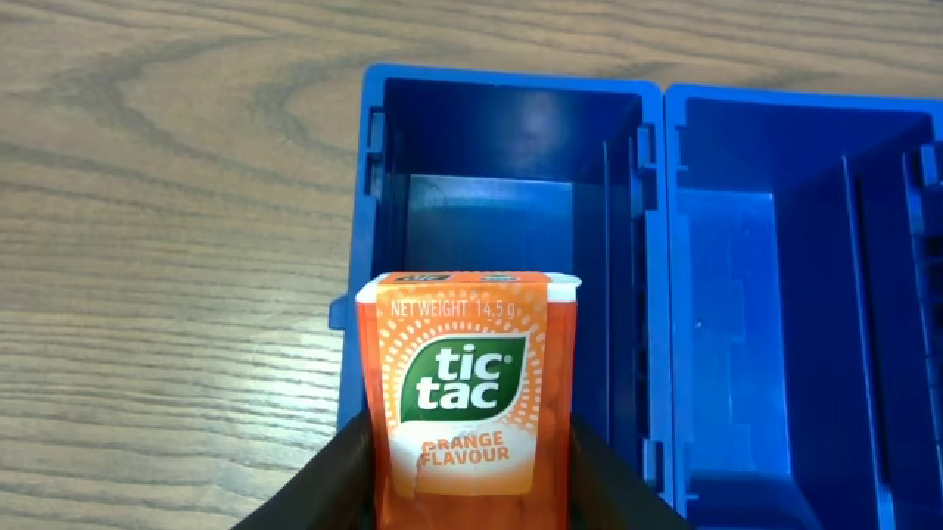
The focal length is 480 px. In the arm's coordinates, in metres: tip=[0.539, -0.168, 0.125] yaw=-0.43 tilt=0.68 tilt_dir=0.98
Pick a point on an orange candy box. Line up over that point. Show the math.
Orange candy box: pixel (472, 354)
Going straight down, the gripper lands at: (462, 442)
Gap right in the picture ≈ -0.001 m
Gap up in the picture ≈ 0.017 m
Picture right, in the arm's axes = (cos(yaw), sin(yaw)) = (cos(-0.43), sin(-0.43)) = (0.909, -0.417)
Picture up, in the arm's axes = (-sin(yaw), cos(yaw)) = (0.417, 0.909)
Move = gap right × picture right + gap up × picture up = -0.001 × (0.909, -0.417) + 0.017 × (0.417, 0.909) = (0.006, 0.016) m
Target = tip + move = (0.539, -0.168) + (0.006, 0.016) = (0.545, -0.152) m
Length of the move = √(0.006² + 0.016²) = 0.017 m
Lined up to begin with (within 0.02 m)? 0.017 < 0.02, so yes
